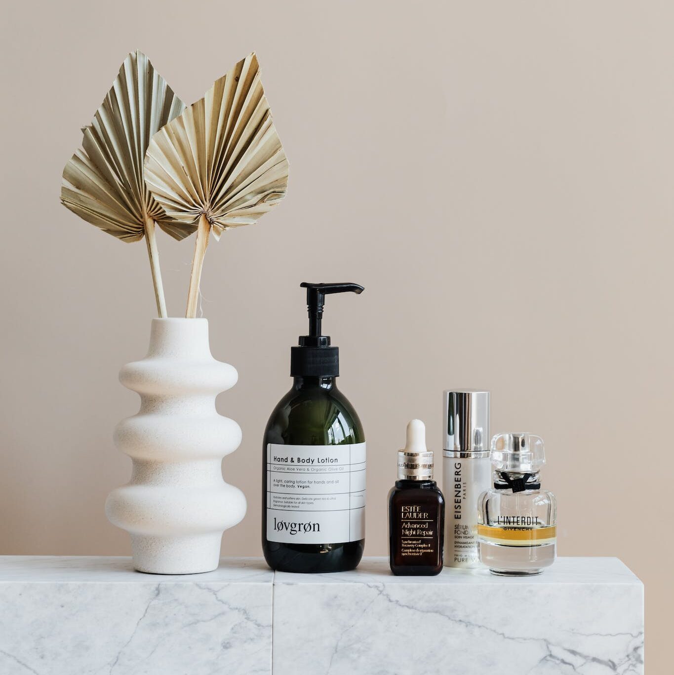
If you measured the clear glass bottle at (517, 509) with a tape, what would you get along its longest side, in cm? Leave out the unit.
Answer:
9.3
Quick check: width of the clear glass bottle at (517, 509), in cm? Leave out the unit.
Answer:
5.1
Need the green glass pump bottle at (312, 461)'s length. Answer in cm. Leave out the unit.
Answer:
18.8
What's the end-to-end length of the white ceramic vase at (176, 454), in cm? Leave out the unit.
Answer:
16.5
